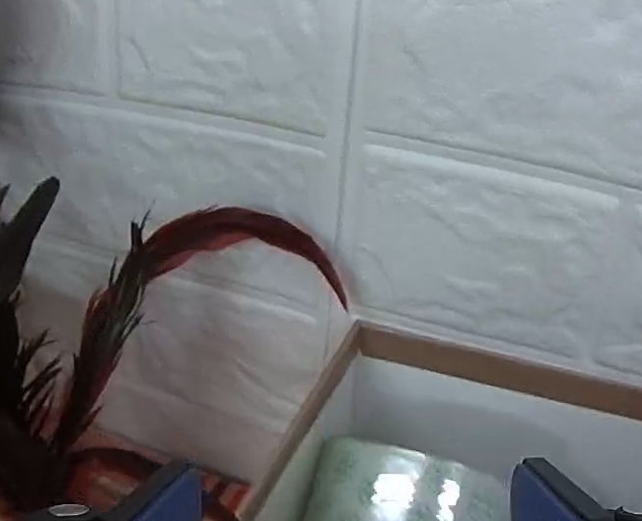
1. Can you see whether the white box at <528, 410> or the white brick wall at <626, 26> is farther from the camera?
The white box
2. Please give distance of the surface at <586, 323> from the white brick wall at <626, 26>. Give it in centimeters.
Approx. 11.3 cm
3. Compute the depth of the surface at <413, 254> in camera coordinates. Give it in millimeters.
Approx. 278 mm
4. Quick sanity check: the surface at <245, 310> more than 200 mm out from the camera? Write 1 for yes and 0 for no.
1
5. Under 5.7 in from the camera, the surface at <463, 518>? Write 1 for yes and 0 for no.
0
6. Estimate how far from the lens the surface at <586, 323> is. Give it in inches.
Approx. 10.4 in
